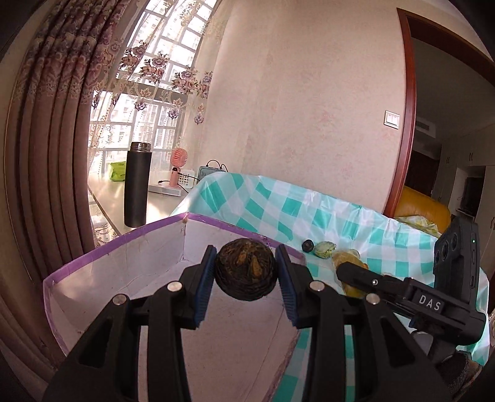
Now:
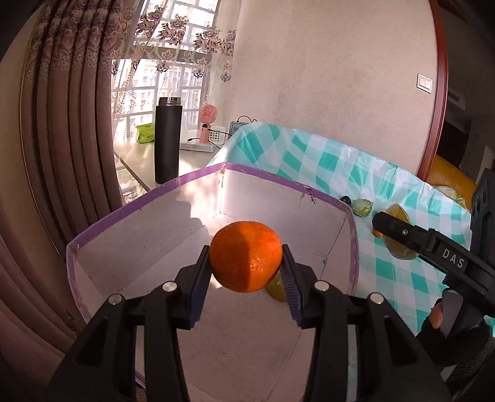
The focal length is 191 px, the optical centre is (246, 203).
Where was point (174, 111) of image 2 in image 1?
[143, 158]
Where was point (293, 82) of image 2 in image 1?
[262, 126]
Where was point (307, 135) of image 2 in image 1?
[272, 182]
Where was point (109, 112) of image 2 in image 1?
[86, 147]
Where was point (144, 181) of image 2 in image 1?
[114, 222]
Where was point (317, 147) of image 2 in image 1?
[281, 193]
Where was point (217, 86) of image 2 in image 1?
[191, 128]
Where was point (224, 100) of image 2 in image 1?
[195, 143]
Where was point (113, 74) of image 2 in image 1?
[93, 107]
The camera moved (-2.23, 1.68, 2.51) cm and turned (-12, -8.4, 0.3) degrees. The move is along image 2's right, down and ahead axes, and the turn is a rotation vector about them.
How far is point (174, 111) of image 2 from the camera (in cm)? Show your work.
In image 1: (143, 158)
Lens distortion: too large to triangulate
Estimated depth ≈ 37.5 cm
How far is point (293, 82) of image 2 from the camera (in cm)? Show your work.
In image 1: (262, 126)
Lens distortion: too large to triangulate
Estimated depth ≈ 87.5 cm
